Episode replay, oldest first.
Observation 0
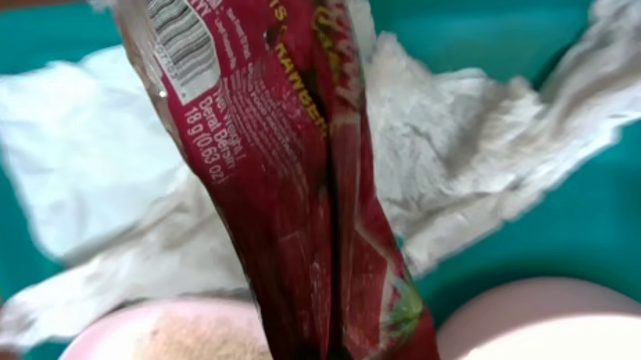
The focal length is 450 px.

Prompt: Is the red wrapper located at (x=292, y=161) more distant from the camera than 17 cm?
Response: No

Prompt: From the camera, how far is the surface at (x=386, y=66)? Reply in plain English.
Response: The camera is separated from the surface at (x=386, y=66) by 15.8 cm.

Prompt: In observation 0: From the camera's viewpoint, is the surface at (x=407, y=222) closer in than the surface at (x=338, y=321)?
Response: No

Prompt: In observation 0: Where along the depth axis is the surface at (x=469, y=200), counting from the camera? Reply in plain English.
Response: In camera coordinates, the surface at (x=469, y=200) has a depth of 16.5 cm.

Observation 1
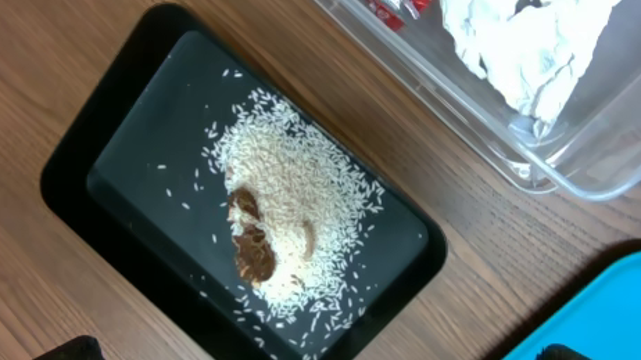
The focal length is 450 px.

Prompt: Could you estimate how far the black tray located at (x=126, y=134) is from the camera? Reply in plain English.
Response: The z-distance from the camera to the black tray located at (x=126, y=134) is 36.9 cm.

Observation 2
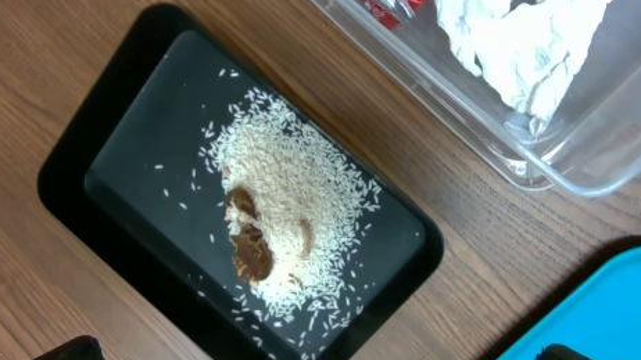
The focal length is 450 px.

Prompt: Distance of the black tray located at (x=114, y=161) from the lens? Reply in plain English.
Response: The distance from the camera to the black tray located at (x=114, y=161) is 37.4 cm.

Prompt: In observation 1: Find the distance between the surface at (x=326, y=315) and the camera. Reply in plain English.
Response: The surface at (x=326, y=315) has a depth from the camera of 34.9 cm.

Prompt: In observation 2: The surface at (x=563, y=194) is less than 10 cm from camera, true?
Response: No

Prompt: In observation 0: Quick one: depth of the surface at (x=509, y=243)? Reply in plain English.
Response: The surface at (x=509, y=243) appears at a camera distance of 17.8 cm.

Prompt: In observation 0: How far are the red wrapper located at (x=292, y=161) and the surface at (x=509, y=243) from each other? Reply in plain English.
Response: The vector from the red wrapper located at (x=292, y=161) to the surface at (x=509, y=243) has a length of 12.0 cm.

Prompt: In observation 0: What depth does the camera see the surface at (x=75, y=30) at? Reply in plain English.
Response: The camera is separated from the surface at (x=75, y=30) by 17.4 cm.

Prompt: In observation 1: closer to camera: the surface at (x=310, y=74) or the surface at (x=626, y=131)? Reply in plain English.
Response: The nearer to the camera, of the surface at (x=310, y=74) and the surface at (x=626, y=131), is the surface at (x=626, y=131).

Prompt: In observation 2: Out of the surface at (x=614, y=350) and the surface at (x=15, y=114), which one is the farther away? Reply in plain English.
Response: Measured from the camera, the farther of the surface at (x=614, y=350) and the surface at (x=15, y=114) is the surface at (x=15, y=114).

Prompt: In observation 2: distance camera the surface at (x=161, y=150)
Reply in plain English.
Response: The z-distance from the camera to the surface at (x=161, y=150) is 36.5 cm.

